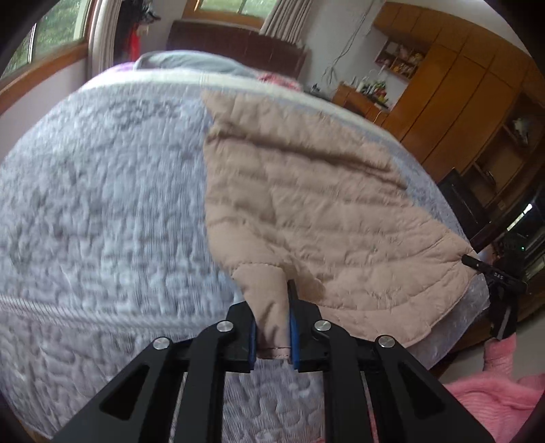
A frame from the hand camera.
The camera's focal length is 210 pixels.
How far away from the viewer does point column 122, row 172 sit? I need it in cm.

21.9 centimeters

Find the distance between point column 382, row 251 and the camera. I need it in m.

0.291 meters

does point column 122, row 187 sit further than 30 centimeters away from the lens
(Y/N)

N

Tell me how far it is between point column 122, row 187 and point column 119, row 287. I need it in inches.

5.0 inches

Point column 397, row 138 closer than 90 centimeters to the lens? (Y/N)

N

